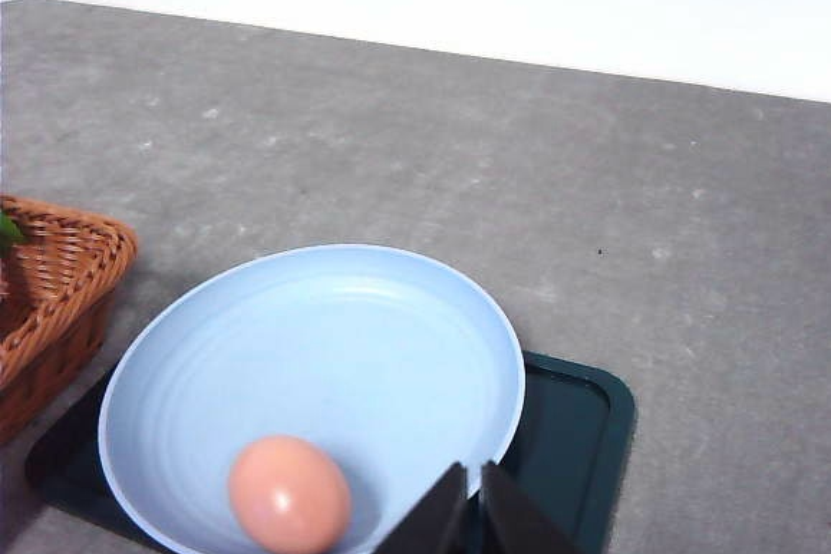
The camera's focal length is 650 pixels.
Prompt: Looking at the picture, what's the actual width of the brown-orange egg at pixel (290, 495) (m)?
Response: 0.054 m

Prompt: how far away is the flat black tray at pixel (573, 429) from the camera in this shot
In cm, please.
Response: 32.5 cm

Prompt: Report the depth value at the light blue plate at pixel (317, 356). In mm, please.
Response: 356 mm

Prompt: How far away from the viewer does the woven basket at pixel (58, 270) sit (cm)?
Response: 37.4 cm

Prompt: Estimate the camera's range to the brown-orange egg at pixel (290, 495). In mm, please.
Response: 254 mm

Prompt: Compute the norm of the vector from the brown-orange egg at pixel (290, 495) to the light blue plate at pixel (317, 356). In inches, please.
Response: 4.5 in

